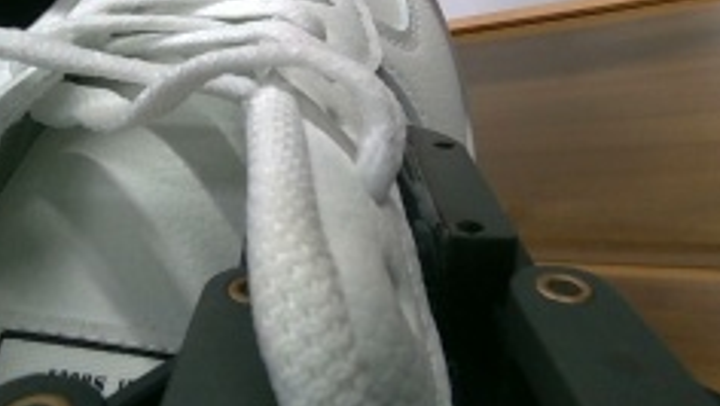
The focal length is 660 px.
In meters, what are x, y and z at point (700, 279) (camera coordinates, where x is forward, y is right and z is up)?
(0.433, 0.211, -0.046)

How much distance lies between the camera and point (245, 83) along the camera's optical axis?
0.340 ft

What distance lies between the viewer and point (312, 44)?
0.337 feet

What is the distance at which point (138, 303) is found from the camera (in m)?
0.12

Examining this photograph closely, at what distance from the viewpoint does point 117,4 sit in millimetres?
129

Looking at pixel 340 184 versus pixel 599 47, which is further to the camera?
pixel 599 47

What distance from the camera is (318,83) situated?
0.10 meters

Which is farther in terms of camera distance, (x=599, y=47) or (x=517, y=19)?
(x=517, y=19)

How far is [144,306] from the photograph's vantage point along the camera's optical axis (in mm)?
117

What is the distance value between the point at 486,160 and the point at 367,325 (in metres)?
0.22

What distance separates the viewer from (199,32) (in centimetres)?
11.9

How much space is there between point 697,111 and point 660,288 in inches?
8.27

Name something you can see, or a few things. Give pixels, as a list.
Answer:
- lace (309,282)

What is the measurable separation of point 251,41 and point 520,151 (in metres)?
0.18

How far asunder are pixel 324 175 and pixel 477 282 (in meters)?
0.02

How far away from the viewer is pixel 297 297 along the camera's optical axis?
0.06 m

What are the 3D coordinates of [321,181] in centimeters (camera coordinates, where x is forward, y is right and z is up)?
(8.0, -0.5, 0.3)
